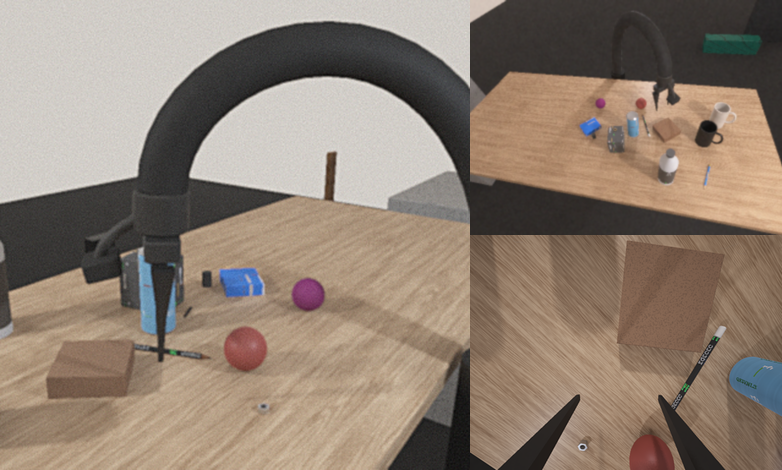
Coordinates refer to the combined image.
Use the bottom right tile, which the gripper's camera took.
[request] does the nut seen at 582,445 sit further than 48 cm away from the lens
[reply] no
[request] Point 708,326 is how far from the camera? In cm, please.
[reply] 15.8 cm
[request] Compare the box seen at 667,296 with the pencil seen at 698,365: which one is closer to the camera?
[reply] the box
